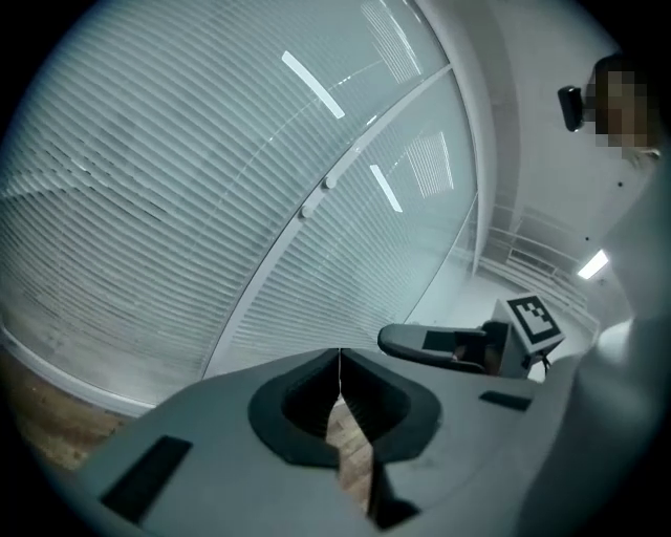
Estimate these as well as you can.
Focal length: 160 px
What's the depth of the spot at pixel (460, 317) in this frame? Answer in a sentence.
Answer:
In camera coordinates, the spot at pixel (460, 317) has a depth of 2.64m.
How far off is the spot at pixel (374, 266) from whoever took this picture? Answer in a sentence.
Answer:
The distance from the camera to the spot at pixel (374, 266) comes out to 0.73m.
I need to know if the spot at pixel (419, 283) is closer than 1.8m to the camera.
Answer:
yep
